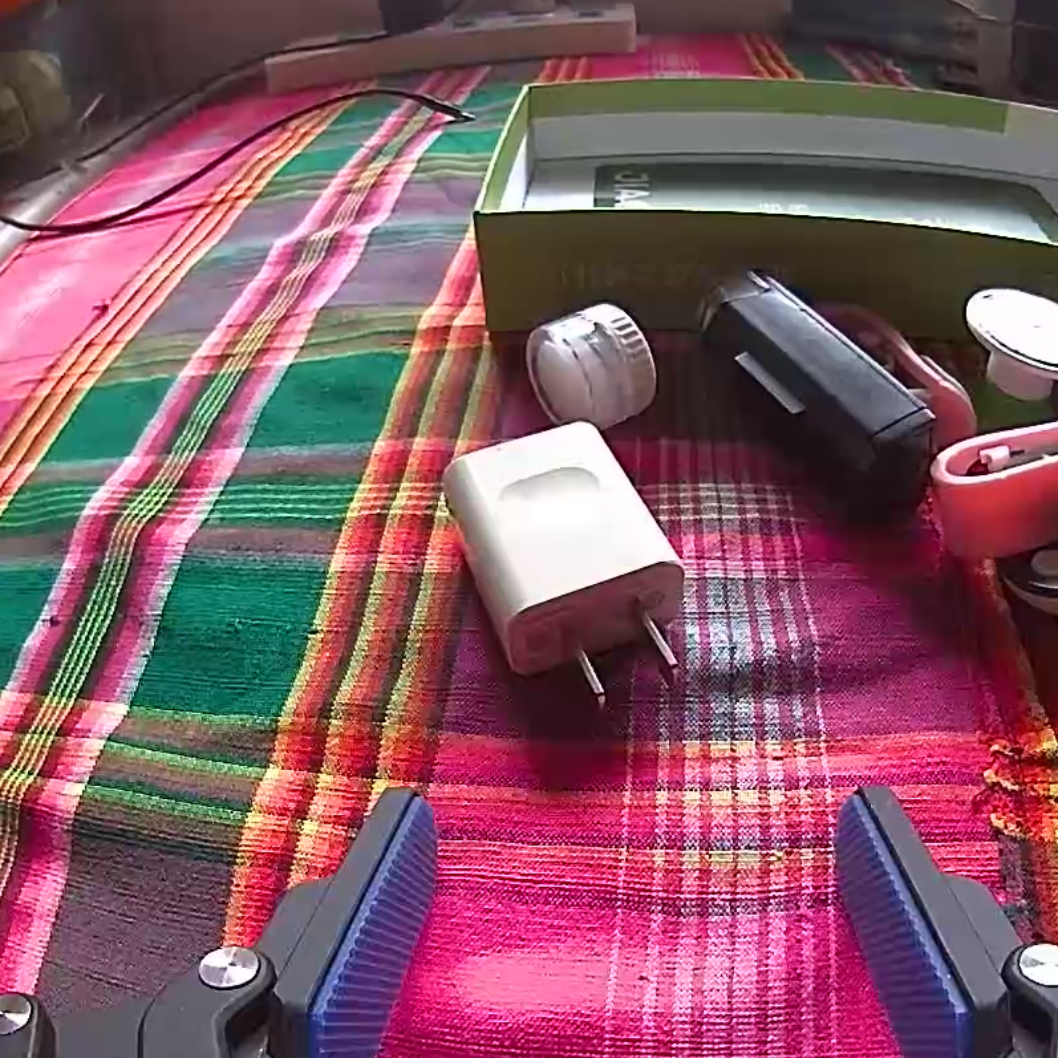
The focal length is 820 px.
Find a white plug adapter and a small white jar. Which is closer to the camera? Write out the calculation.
White plug adapter: at (563, 544), depth ≈ 13.7 cm
Small white jar: at (592, 361), depth ≈ 17.0 cm
Compare the depths: 13.7 < 17.0
Closer to the camera: white plug adapter
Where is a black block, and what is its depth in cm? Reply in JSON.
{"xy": [829, 392], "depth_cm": 15.8}
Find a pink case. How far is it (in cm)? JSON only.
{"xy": [1048, 487], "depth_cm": 14.0}
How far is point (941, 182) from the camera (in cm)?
28.6
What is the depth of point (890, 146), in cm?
29.4
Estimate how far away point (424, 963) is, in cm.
10.9
